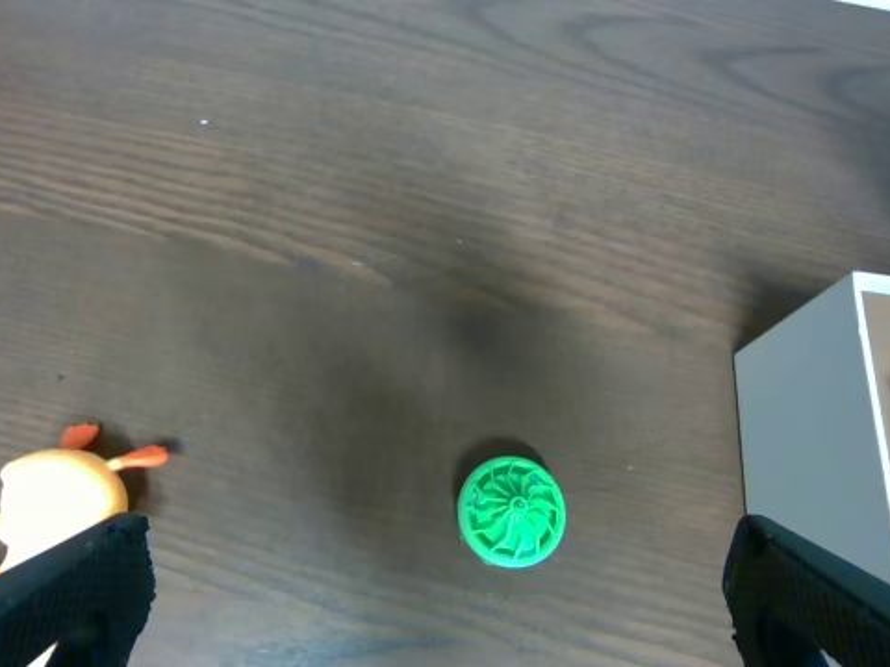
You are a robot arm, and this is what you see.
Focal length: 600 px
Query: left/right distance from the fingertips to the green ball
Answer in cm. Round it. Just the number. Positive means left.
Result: -4
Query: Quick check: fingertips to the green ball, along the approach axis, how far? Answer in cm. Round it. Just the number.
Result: 16
